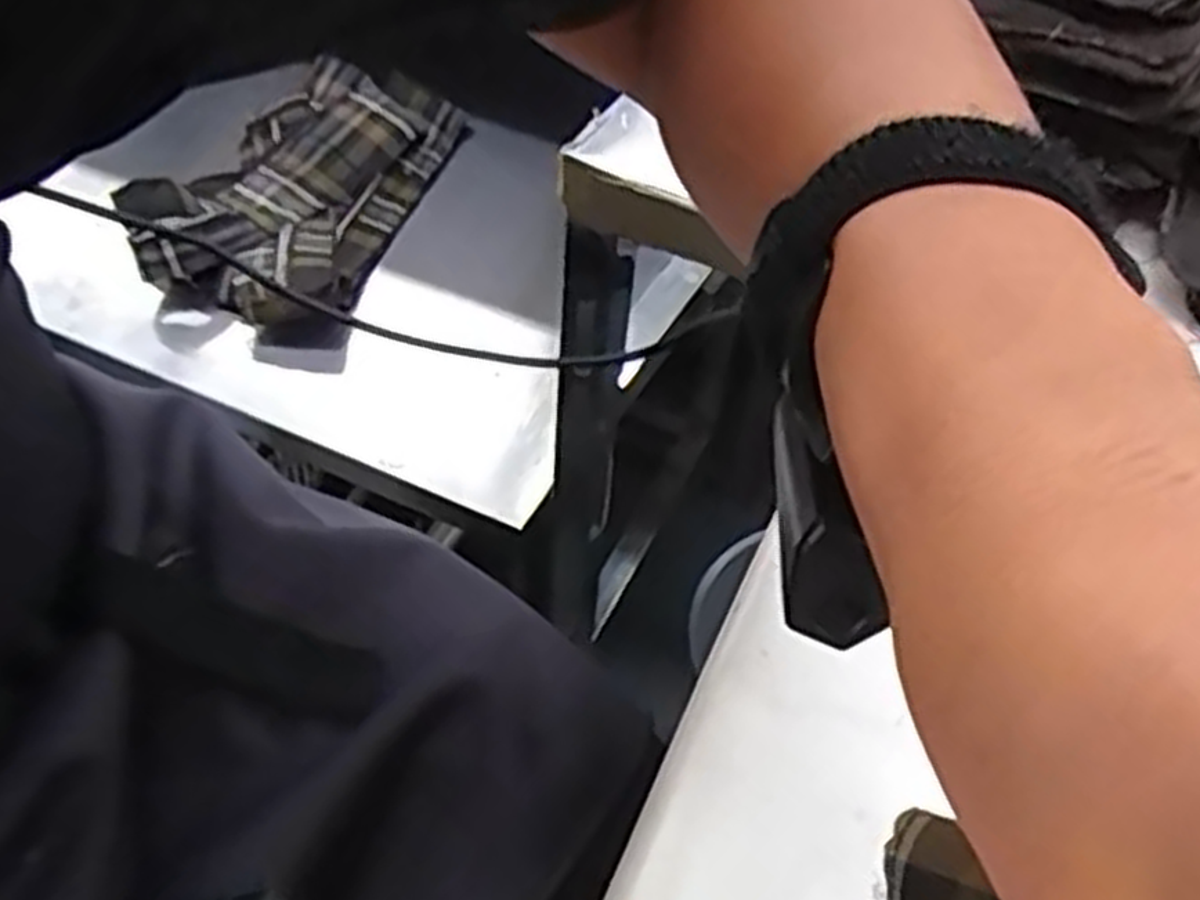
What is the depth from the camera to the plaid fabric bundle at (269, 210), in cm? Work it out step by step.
Edges: (159, 317), (466, 117)
Actual size across the line of sight ≈ 29.7 cm
Apparent size = sqrt((466 - 159)^2 + (317 - 117)^2) = 366 px
Focal length ≈ 1100 px
Distance from the camera = focal length * actual size / apparent size = 1100 * 29.7 / 366 = 89.3 cm
